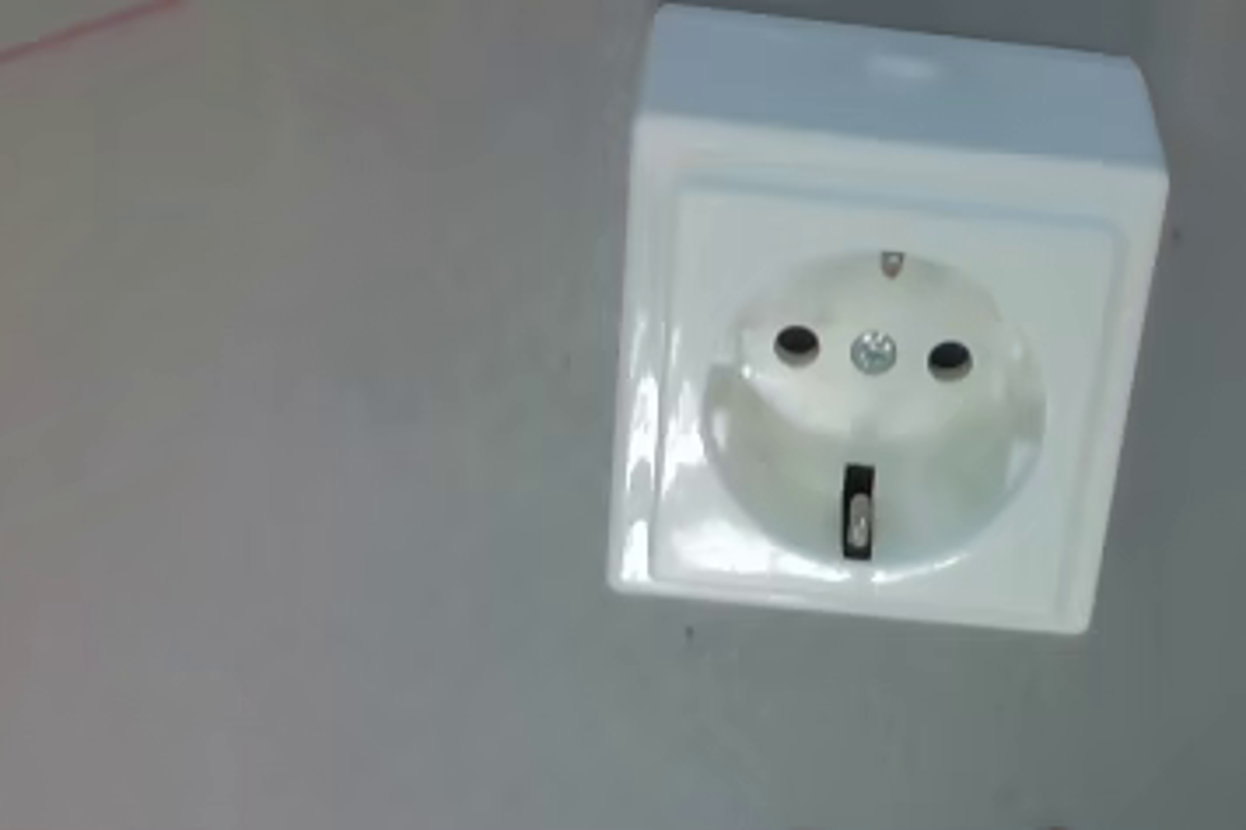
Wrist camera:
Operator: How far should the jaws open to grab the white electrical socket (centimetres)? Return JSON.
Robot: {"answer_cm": 5.9}
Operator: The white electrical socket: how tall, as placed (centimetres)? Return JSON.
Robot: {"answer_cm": 5.3}
